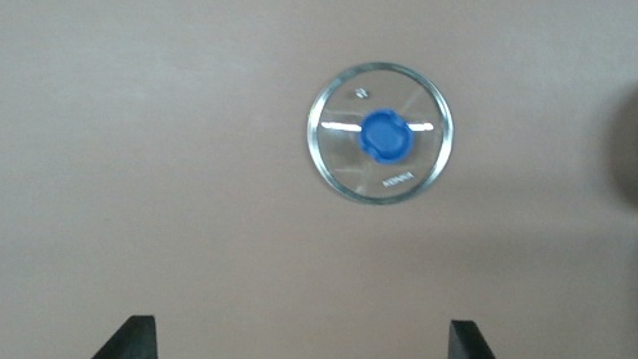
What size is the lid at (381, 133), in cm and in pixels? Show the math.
True size ≈ 17.6 cm
Edge pixels: (308, 133), (451, 133)
Size in the image = 451 - 308 = 143 px
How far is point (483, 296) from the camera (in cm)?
63.1
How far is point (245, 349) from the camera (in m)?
0.633
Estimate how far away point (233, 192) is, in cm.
61.4
